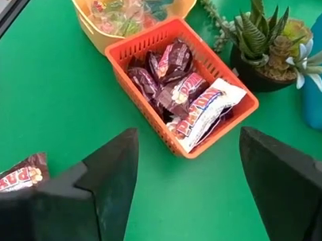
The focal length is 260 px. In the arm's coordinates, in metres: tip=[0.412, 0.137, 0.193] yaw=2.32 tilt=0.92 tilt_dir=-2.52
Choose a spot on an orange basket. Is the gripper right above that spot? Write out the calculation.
Orange basket: pixel (239, 112)
Where the gripper would land: (141, 209)
Offset right in the picture ≈ 0.107 m
Offset up in the picture ≈ 0.104 m
Picture right, in the arm's axes = (cos(yaw), sin(yaw)) = (cos(2.32), sin(2.32)) = (-0.681, 0.732)
Picture up, in the arm's axes = (-sin(yaw), cos(yaw)) = (-0.732, -0.681)
Move = offset right × picture right + offset up × picture up = 0.107 × (-0.681, 0.732) + 0.104 × (-0.732, -0.681) = (-0.149, 0.007) m
New position = tip + move = (0.412, 0.137) + (-0.149, 0.007) = (0.263, 0.144) m
Distance to move = √((-0.149)² + 0.007²) = 0.149 m
Lined up (within 0.02 m)? 0.149 ≥ 0.02, so no
